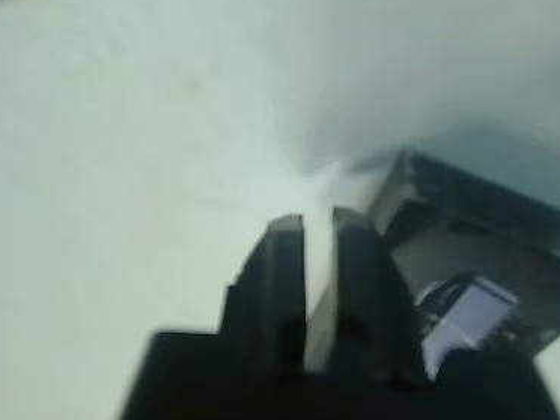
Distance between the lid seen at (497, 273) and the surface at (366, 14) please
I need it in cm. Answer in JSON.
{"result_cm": 6.9}
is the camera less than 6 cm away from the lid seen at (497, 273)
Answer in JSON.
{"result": false}
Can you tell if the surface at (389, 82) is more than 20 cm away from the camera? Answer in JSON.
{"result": false}
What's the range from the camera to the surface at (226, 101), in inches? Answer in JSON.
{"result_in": 4.9}
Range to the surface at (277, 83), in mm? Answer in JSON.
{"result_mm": 120}
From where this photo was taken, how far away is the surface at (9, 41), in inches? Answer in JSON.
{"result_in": 5.1}
